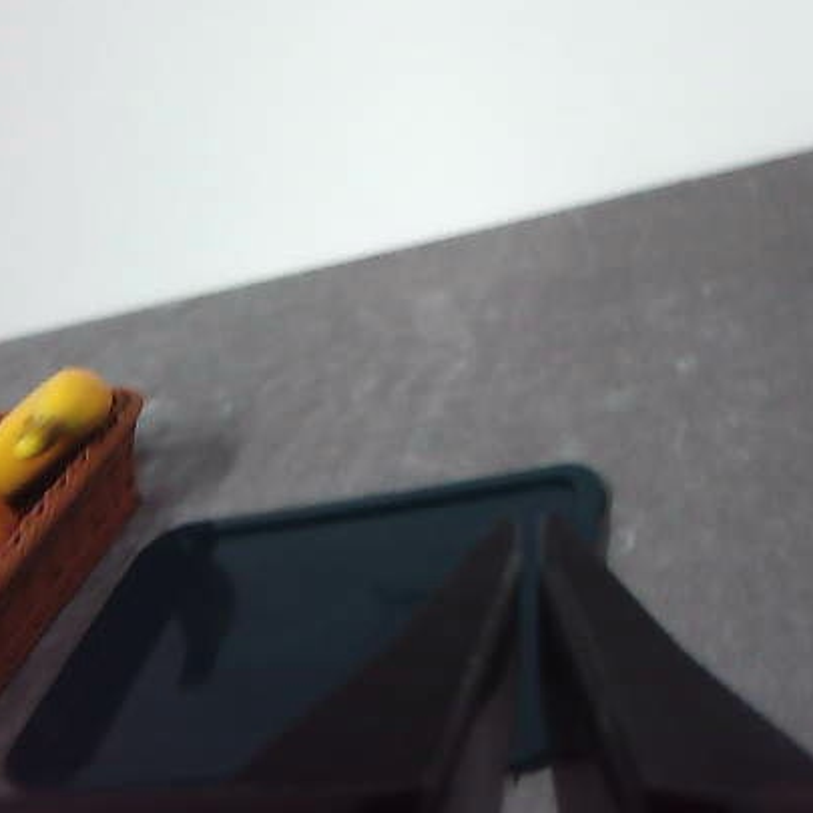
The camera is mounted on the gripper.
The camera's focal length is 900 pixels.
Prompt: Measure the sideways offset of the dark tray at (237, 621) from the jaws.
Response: Left: 5.5 inches

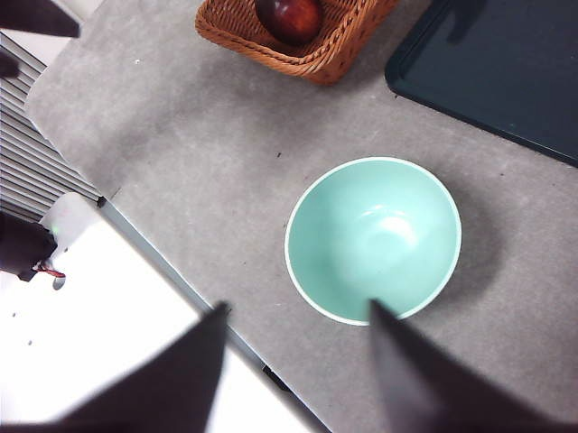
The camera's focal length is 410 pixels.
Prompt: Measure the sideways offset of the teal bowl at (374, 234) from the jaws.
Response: Right: 2.5 inches

